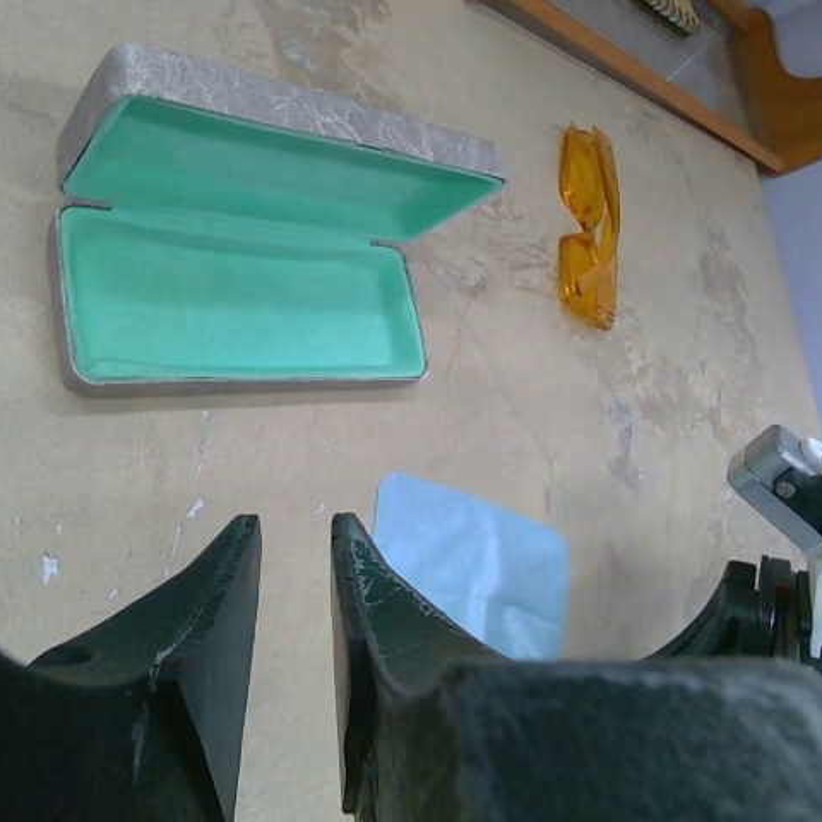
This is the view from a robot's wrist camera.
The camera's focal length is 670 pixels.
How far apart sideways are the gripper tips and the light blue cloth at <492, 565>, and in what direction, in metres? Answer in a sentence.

The sideways correction needed to align the end effector with the light blue cloth at <492, 565> is 0.088 m to the right.

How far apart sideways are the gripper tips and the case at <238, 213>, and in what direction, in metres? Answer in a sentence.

The sideways correction needed to align the end effector with the case at <238, 213> is 0.027 m to the left.

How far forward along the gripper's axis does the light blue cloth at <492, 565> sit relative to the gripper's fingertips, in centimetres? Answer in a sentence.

Ignoring sideways offset, the light blue cloth at <492, 565> is ahead of the fingertips along the gripper's pointing direction by 8.5 cm.

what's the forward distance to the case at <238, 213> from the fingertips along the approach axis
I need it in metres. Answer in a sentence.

In the gripper's forward direction, the gap from the tips to the case at <238, 213> measures 0.153 m.

